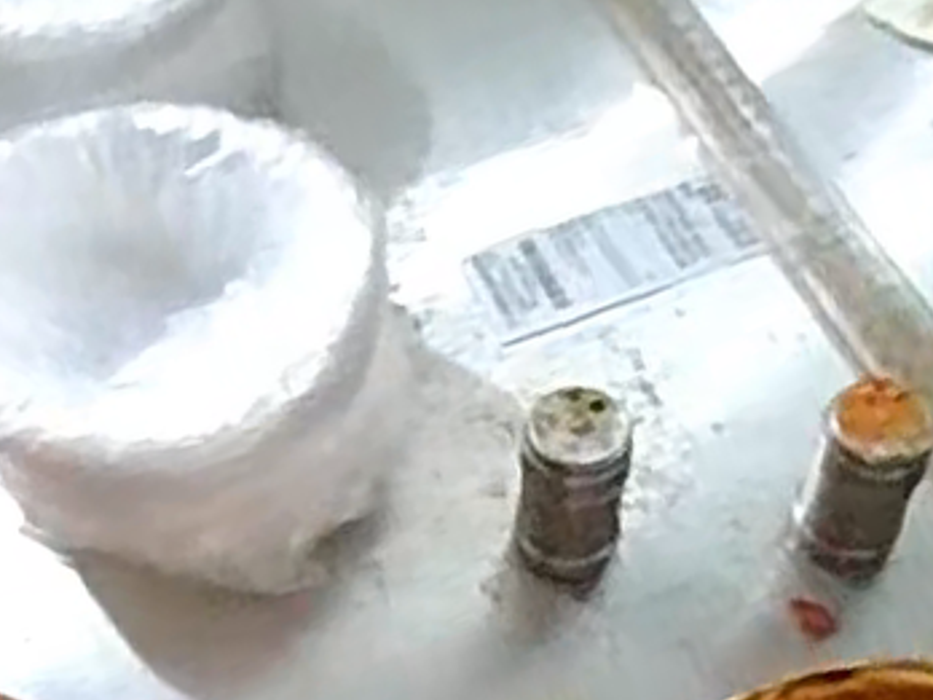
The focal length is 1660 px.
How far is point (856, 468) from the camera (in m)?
0.618
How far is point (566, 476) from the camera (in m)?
0.630
